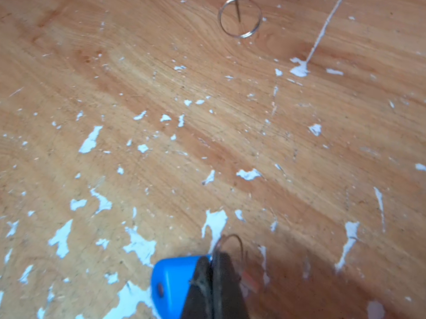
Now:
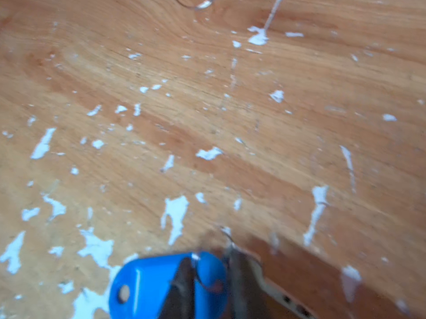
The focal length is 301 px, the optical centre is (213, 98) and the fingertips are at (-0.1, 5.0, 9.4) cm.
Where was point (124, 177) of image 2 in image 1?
[167, 184]
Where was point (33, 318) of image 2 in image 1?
[80, 302]
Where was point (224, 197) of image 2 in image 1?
[261, 218]
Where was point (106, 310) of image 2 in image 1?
[148, 304]
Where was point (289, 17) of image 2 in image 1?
[330, 54]
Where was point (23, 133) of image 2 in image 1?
[71, 126]
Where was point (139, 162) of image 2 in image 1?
[182, 171]
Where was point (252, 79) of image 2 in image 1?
[292, 109]
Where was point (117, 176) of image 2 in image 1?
[160, 182]
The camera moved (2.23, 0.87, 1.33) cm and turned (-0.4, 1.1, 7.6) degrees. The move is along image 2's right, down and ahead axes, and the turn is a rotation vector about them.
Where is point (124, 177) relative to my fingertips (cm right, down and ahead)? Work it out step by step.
Match in image 1: (167, 184)
Lens distortion: small
Corrected for the turn = (167, 184) rotated by (0.4, -1.1, -7.6) degrees = (173, 188)
Shift in x = 173 − 124 = 49 px
Pixels from centre = 173 − 213 = -40 px
Depth = (focal length × move right − pixels from centre × move ahead) ÷ shift = (301 × 2.23 − (-40) × 1.33) ÷ 49 = (671.23 − (-53.2)) ÷ 49 = 724.43 ÷ 49 = 14.8 cm
Right of the camera ≈ -4.4 cm
Down from the camera ≈ 3.6 cm
Offset = (right, down, depth) − fingertips = (-4.4, 3.6, 14.8) − (-0.1, 5.0, 9.4) = (-4.3, -1.4, 5.4) cm
Would closing now pinch that exact spot? no
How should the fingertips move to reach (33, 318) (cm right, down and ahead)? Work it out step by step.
Match in image 1: (80, 302)
Lens distortion: small
Corrected for the turn = (80, 302) rotated by (0.4, -1.1, -7.6) degrees = (102, 317)
Shift in x = 102 − 33 = 69 px
Pixels from centre = 102 − 213 = -111 px
Depth = (focal length × move right − pixels from centre × move ahead) ÷ shift = (301 × 2.23 − (-111) × 1.33) ÷ 69 = (671.23 − (-147.63)) ÷ 69 = 818.86 ÷ 69 = 11.9 cm
Right of the camera ≈ -7.1 cm
Down from the camera ≈ 8.2 cm
Offset = (right, down, depth) − fingertips = (-7.1, 8.2, 11.9) − (-0.1, 5.0, 9.4) = (-7.0, 3.2, 2.5) cm
Would closing now pinch that exact spot? no
